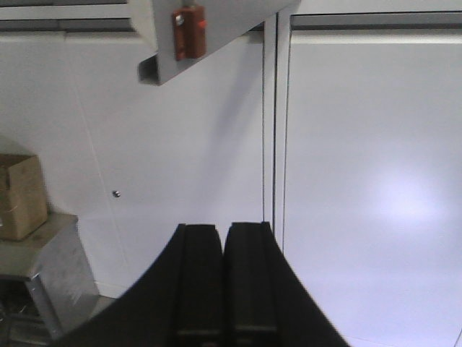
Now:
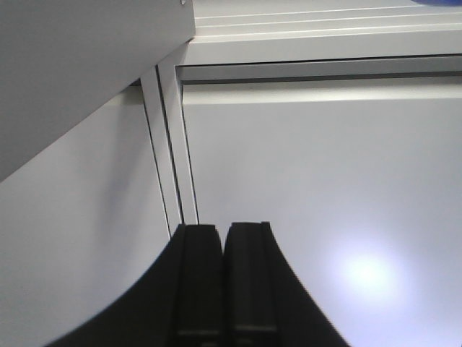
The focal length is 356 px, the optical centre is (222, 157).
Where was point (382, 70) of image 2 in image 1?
[434, 23]
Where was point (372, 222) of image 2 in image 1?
[419, 138]
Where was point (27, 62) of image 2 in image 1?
out of view
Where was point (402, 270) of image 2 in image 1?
[439, 181]
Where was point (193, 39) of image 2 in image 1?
out of view
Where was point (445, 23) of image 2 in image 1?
out of view
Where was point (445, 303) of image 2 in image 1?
out of view
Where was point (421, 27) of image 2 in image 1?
out of view
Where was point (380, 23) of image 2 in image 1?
out of view
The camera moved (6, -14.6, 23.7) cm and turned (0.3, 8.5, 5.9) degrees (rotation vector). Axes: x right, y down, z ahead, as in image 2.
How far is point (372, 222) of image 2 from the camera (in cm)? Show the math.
Match in image 1: (419, 138)
Lens distortion: small
Corrected for the turn = (419, 138) rotated by (-0.3, -8.5, -5.9) degrees = (352, 125)
Disparity in y = 125 - 222 = -97 px
Pixels from centre = 125 - 157 = -32 px
Depth = (focal length * move down - pixels from centre * move ahead) / disparity = (356 * (-14.6) - (-32) * 23.7) / (-97) = (-5197.6 - (-758.4)) / (-97) = -4439.2 / (-97) = 45.8 cm
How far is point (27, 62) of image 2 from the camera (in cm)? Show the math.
Match in image 1: out of view, so can't triangulate
Depth by eye ≈ 17.0 cm
